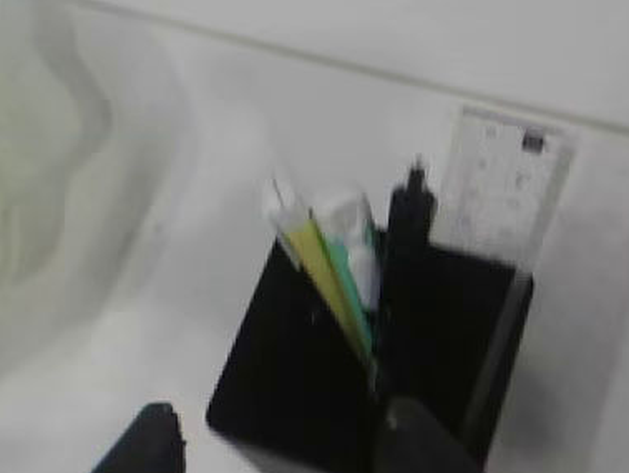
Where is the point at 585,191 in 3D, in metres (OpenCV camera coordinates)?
(0.112, -0.019, 0.346)

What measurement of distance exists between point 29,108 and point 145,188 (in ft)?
0.201

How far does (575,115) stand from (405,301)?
169 millimetres

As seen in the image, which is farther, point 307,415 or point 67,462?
point 67,462

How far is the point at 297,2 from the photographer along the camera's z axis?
403 mm

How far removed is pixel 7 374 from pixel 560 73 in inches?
10.80

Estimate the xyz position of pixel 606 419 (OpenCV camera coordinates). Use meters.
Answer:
(0.109, 0.068, 0.308)

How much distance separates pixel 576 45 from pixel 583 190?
0.073m

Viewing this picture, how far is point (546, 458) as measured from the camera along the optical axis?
305 mm

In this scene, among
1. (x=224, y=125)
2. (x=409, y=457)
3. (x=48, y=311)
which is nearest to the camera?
(x=409, y=457)

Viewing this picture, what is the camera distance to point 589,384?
314 mm

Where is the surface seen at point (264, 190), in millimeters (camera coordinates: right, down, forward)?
(-22, -21, 363)

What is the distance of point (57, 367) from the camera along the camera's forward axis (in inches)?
13.34

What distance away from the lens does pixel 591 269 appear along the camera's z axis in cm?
33.2

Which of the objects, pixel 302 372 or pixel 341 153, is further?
pixel 341 153

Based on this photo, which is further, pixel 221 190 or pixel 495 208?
pixel 221 190

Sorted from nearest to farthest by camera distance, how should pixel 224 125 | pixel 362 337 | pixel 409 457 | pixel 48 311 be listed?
1. pixel 409 457
2. pixel 362 337
3. pixel 48 311
4. pixel 224 125

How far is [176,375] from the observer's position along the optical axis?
0.332m

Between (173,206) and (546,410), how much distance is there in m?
0.179

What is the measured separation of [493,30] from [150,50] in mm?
165

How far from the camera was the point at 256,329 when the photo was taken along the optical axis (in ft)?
0.766

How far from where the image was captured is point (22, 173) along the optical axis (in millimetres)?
374

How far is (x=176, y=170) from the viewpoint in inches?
14.63
